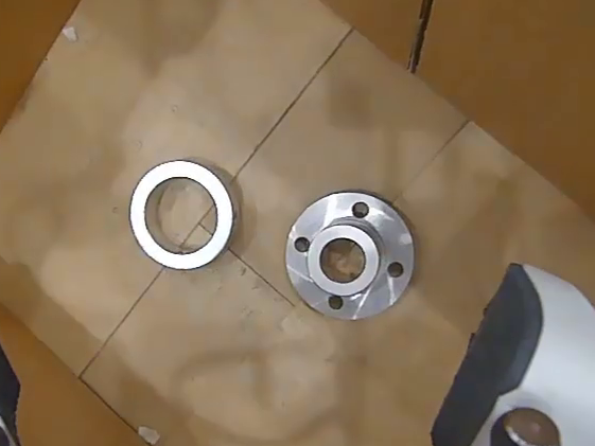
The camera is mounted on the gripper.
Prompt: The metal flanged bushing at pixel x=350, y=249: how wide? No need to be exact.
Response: around 6cm

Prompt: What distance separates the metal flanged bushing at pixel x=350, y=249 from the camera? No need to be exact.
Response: around 23cm

